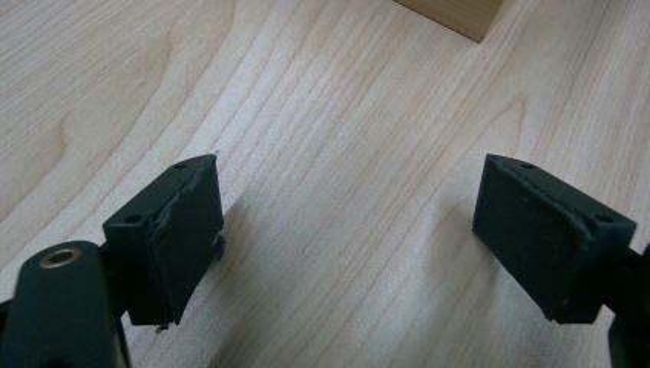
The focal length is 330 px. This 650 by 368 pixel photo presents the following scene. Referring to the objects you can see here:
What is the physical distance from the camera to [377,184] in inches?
4.21

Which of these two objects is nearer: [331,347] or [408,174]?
[331,347]

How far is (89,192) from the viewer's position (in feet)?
0.34

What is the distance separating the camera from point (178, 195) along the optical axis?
0.07 meters

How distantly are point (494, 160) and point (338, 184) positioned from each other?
46 millimetres

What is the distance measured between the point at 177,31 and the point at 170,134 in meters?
0.05

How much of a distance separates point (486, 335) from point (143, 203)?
3.55 inches

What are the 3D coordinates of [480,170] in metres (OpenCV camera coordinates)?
(0.051, -0.004, 0.109)

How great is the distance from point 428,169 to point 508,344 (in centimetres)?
5.4

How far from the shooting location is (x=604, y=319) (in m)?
0.09

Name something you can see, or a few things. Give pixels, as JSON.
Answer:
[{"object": "box", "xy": [451, 13]}]

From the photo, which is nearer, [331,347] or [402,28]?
[331,347]

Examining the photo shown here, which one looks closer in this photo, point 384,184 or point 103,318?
point 103,318

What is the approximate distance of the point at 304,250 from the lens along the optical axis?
9.8 centimetres

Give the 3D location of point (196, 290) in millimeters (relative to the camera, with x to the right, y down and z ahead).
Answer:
(-36, 30, 93)

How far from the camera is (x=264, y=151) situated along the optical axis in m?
0.11

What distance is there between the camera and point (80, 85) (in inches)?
4.85

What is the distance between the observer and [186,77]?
0.12 metres
